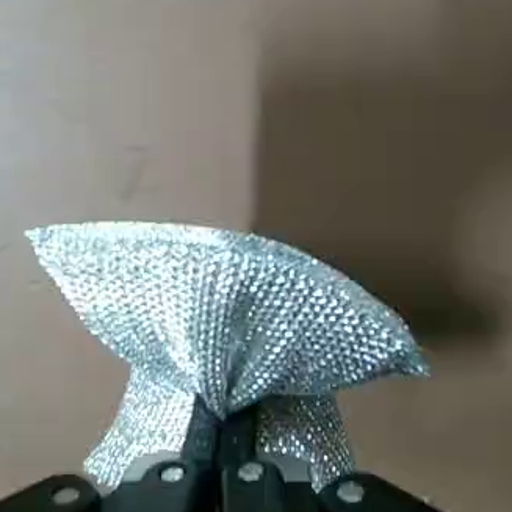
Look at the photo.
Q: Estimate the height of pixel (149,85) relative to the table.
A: Its height is 0.0 centimetres.
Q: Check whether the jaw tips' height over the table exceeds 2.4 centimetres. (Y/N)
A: Y
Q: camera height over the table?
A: The camera is at 16.2 centimetres.
